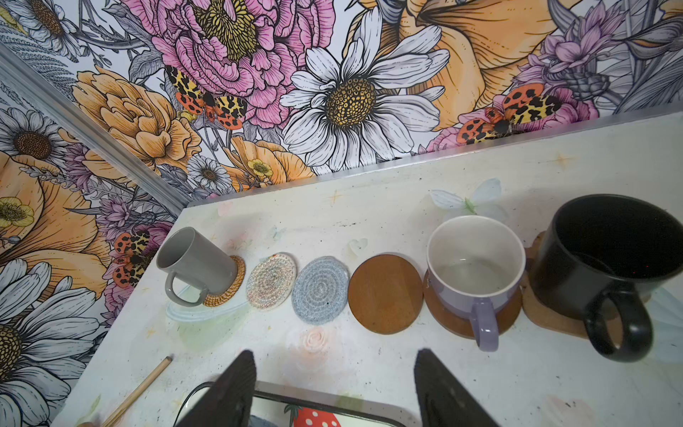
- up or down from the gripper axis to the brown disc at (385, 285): down
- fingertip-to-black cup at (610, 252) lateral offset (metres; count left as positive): -0.29
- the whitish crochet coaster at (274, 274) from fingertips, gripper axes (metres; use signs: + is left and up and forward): [+0.11, -0.19, +0.30]
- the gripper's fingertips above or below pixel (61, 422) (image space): above
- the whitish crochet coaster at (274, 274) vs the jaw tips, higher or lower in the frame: higher
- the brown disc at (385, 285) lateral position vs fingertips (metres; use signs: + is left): -0.08
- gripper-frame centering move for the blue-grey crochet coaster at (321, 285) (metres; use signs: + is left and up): [+0.02, -0.17]
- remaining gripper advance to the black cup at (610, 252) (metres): 0.15
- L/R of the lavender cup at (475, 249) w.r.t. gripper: right
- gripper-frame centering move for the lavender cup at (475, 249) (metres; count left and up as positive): [-0.18, -0.07]
